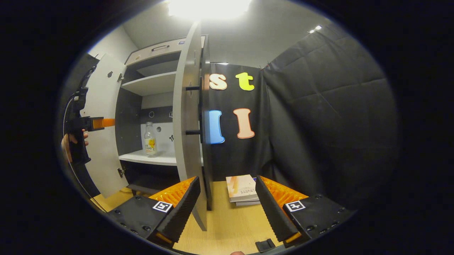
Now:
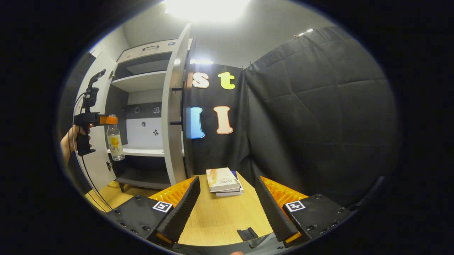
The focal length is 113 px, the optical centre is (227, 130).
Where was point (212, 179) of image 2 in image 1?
[232, 187]
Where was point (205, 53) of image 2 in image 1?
[220, 54]
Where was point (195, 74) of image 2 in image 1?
[212, 75]
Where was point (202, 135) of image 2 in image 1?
[222, 140]
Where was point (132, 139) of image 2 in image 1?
[147, 145]
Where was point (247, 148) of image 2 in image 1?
[269, 152]
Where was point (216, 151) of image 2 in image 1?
[237, 157]
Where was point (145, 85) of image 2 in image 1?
[158, 87]
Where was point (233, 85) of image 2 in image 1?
[252, 86]
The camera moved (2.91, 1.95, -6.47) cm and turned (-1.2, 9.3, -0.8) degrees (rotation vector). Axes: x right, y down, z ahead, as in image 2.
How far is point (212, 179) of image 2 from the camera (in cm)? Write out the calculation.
Same point in image 1: (232, 187)
Lens distortion: too large to triangulate
Estimated depth ~ 66.8 cm
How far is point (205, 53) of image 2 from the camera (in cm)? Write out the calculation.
Same point in image 1: (220, 54)
Lens distortion: too large to triangulate
Estimated depth ~ 127.5 cm
